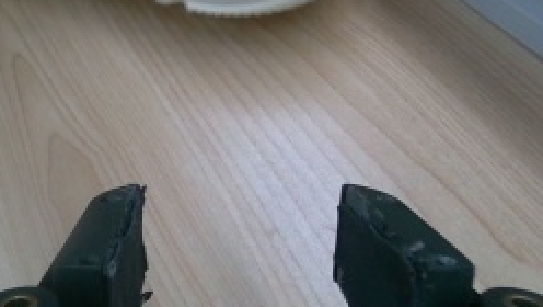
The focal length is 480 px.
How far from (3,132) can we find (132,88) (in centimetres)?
6.5

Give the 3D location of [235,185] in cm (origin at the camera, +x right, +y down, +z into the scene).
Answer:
(-1.5, 1.3, 19.3)

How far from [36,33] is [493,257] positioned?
234mm

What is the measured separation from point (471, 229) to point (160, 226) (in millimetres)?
116

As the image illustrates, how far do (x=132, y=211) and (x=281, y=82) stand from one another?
14.2cm

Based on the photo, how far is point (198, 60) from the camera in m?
0.23

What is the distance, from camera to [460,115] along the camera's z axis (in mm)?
206

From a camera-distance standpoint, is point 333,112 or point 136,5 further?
point 136,5

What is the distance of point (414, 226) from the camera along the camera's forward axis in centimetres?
8.5

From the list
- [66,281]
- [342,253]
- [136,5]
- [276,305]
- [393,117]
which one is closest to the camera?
[66,281]

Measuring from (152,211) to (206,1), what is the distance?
0.338 feet

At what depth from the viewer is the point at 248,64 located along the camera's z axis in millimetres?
224

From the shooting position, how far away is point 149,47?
0.23 metres

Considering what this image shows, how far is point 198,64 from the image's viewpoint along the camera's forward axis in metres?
0.23

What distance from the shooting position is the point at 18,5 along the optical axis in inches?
9.96

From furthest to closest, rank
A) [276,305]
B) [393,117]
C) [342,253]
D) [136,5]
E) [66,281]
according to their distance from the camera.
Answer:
1. [136,5]
2. [393,117]
3. [276,305]
4. [342,253]
5. [66,281]

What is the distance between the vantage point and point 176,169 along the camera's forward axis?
19.8 cm

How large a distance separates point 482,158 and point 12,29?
0.23 metres

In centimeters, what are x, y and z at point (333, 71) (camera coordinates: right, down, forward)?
(2.6, -3.6, 22.0)

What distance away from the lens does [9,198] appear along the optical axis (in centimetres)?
19.4

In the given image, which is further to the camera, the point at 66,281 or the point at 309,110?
the point at 309,110

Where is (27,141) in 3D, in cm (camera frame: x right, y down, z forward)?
(-11.3, -0.6, 20.8)
